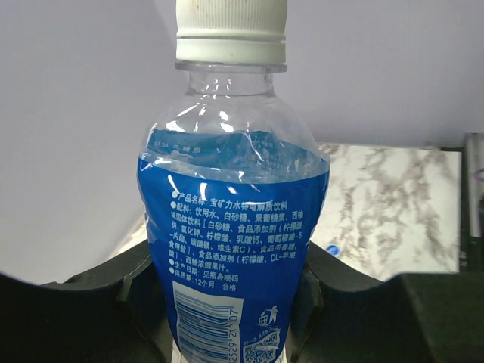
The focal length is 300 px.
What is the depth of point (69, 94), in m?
0.61
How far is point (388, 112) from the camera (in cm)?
73.4
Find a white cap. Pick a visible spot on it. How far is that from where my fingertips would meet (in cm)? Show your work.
Where the fingertips would meet: at (231, 222), depth ≈ 14.9 cm
White cap: at (232, 32), depth ≈ 7.3 cm
Ahead = object depth - fingertip depth = 7.3 - 14.9 = -7.6 cm
Right of the fingertips ≈ 0.4 cm
Down from the fingertips ≈ -5.7 cm
Total distance = √(ahead² + right² + down²) = √((-7.6)² + 0.4² + (-5.7)²) = 9.5 cm
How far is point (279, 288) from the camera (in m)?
0.08
